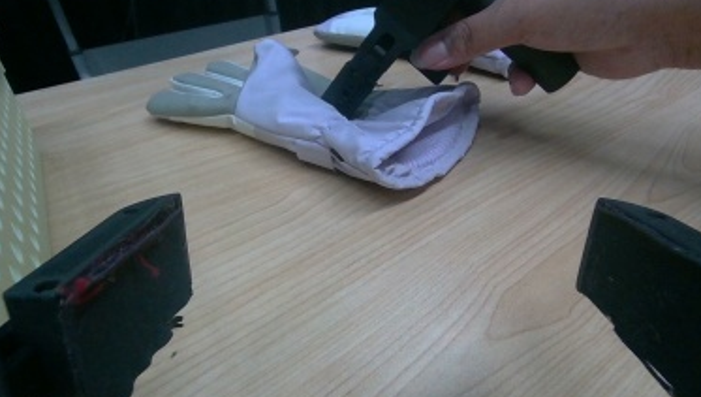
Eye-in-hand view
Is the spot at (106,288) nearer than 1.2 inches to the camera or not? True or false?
False
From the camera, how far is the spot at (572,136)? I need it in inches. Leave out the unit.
10.7
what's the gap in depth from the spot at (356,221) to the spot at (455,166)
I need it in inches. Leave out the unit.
1.5
